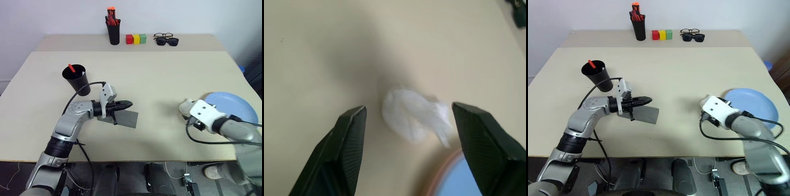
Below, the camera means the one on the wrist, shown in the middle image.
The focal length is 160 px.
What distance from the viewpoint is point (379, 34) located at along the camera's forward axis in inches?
6.90

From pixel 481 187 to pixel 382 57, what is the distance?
139mm

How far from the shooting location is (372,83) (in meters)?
0.155

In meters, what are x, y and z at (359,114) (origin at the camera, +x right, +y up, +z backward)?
(-0.018, -0.009, -0.086)

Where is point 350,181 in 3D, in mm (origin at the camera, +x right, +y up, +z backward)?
(-18, -35, -67)

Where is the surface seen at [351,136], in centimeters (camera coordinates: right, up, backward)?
(-1.8, -1.7, -6.9)

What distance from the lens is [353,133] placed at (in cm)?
7.2

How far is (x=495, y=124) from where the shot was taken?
6.8cm

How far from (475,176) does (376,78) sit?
11.6 centimetres

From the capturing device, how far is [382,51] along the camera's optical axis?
0.172 m

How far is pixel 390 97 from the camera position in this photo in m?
0.160

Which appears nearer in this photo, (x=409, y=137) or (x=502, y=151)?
(x=502, y=151)

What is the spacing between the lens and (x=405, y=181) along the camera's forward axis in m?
0.142

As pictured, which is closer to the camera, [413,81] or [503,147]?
[503,147]

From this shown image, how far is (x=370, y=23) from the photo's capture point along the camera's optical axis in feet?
0.563

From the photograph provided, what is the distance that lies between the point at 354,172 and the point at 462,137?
0.193 ft

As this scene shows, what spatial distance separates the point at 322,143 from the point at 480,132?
0.066 m

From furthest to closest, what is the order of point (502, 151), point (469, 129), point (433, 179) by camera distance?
point (433, 179)
point (469, 129)
point (502, 151)

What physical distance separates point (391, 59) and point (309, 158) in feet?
0.445

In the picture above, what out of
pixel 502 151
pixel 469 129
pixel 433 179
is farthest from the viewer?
pixel 433 179

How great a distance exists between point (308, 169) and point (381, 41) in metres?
0.147

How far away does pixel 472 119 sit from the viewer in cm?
7.6

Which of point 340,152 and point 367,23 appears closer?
point 340,152
